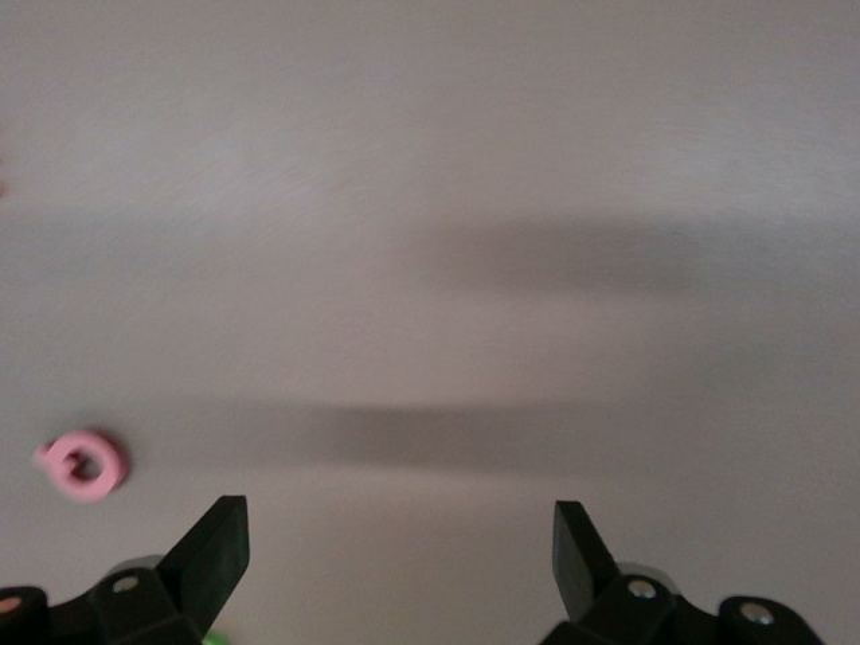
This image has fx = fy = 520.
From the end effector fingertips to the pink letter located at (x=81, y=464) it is 7.0 inches.
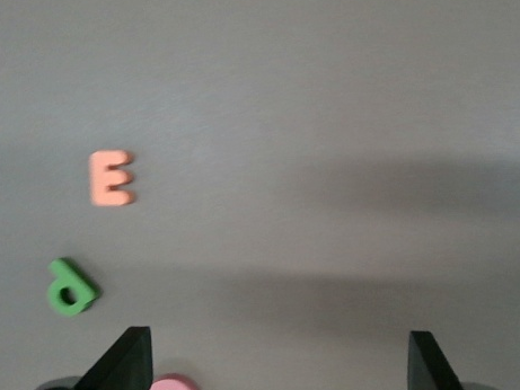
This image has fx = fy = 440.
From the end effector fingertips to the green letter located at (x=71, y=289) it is 6.6 inches.
